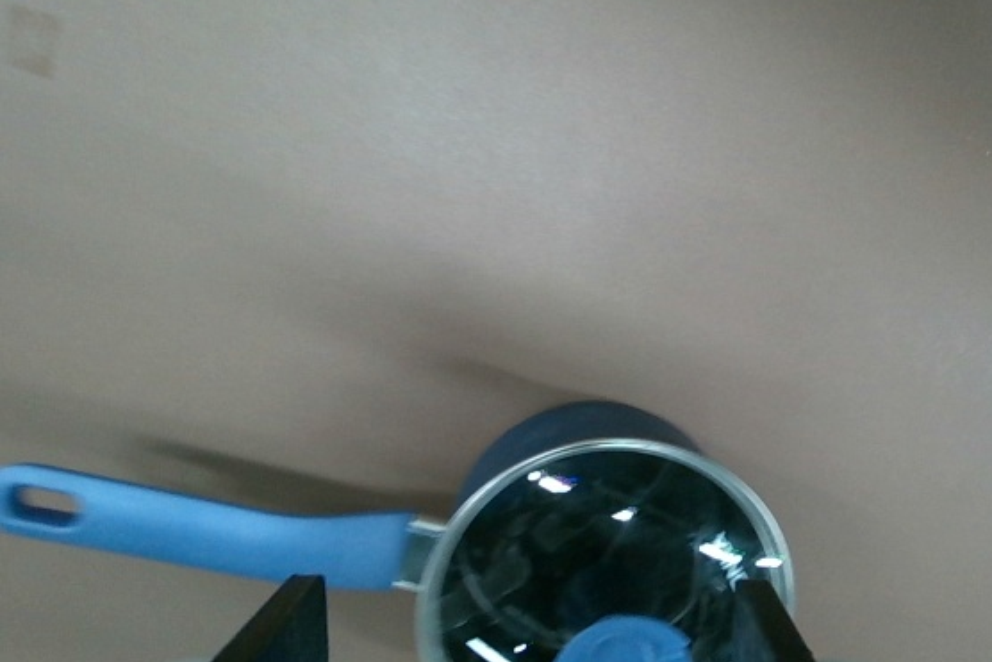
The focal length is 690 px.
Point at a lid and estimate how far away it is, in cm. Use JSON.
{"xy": [600, 545], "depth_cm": 31.7}
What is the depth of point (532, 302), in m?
0.380
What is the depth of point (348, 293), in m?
0.370
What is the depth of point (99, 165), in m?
0.348
